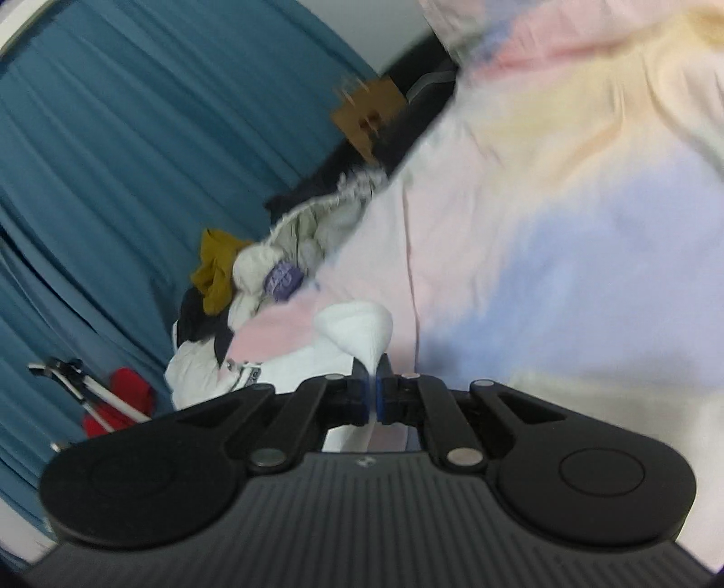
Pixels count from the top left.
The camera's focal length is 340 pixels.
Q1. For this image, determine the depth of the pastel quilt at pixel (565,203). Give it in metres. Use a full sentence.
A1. In camera coordinates, the pastel quilt at pixel (565,203) has a depth of 0.196 m.

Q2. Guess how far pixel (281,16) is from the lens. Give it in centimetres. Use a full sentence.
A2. The camera sees pixel (281,16) at a depth of 129.0 cm.

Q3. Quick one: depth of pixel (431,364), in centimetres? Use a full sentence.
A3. Pixel (431,364) sits 20.9 cm from the camera.

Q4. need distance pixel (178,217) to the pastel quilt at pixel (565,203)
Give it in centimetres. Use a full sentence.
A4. A string stretched from pixel (178,217) to the pastel quilt at pixel (565,203) would measure 142.8 cm.

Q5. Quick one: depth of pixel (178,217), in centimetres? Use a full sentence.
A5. Pixel (178,217) appears at a camera distance of 124.6 cm.

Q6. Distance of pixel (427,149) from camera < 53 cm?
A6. Yes.

